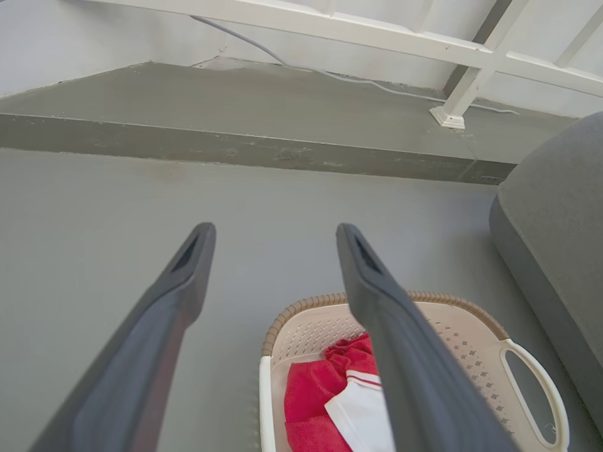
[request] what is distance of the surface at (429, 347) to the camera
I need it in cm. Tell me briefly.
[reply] Around 6.6 centimeters.
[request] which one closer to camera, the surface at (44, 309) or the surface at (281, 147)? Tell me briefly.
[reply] The surface at (44, 309).
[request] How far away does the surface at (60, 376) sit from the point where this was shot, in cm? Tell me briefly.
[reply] Depth: 31.8 centimeters.
